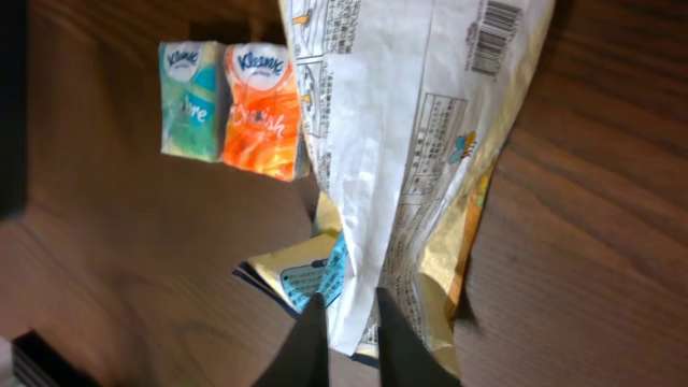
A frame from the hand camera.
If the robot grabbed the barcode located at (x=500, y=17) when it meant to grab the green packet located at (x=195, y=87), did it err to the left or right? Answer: right
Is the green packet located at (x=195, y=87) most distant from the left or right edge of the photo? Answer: right
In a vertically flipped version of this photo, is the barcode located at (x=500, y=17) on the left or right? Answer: right
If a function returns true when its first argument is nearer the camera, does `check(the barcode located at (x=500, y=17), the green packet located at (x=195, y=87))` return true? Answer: yes
